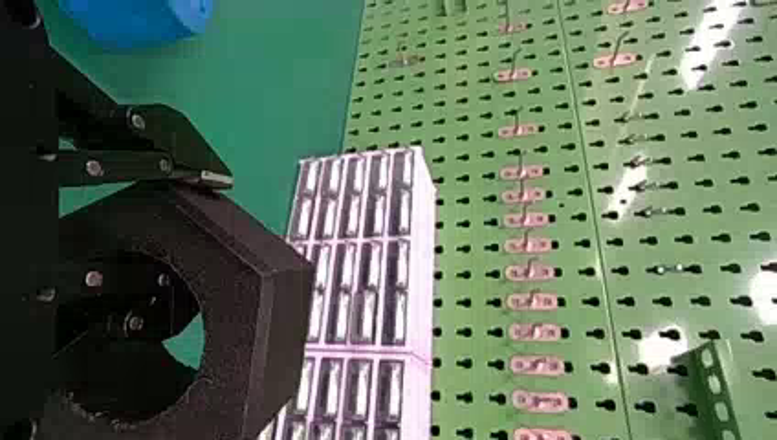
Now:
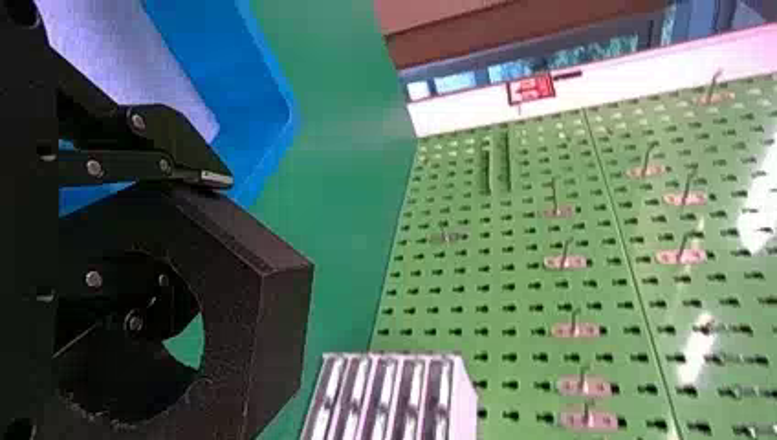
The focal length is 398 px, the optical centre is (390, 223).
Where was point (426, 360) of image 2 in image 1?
[391, 152]
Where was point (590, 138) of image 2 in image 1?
out of view
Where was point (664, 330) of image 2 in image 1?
[590, 124]
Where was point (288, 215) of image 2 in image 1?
[250, 22]
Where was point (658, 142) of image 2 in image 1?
out of view
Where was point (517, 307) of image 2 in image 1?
[469, 117]
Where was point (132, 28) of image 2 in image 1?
out of view
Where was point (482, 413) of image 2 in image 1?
[439, 202]
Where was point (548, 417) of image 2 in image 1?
[492, 198]
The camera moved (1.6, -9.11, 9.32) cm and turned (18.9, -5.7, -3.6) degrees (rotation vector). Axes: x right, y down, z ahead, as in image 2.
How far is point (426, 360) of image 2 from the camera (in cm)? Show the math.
In image 1: (391, 152)
Lens distortion: small
Without the rotation = (391, 152) rotated by (-18.9, 5.7, 3.6) degrees = (431, 286)
Parallax in y = 286 - 360 = -74 px
Pixels from centre = 286 - 223 = 63 px
Depth = (focal length * move down - pixels from centre * move ahead) / parallax = (398 * (-9.11) - 63 * 9.32) / (-74) = (-3625.78 - 587.16) / (-74) = -4212.94 / (-74) = 56.9 cm
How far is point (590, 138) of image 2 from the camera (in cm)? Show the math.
In image 1: out of view, so can't triangulate
Estimated depth: about 102.7 cm
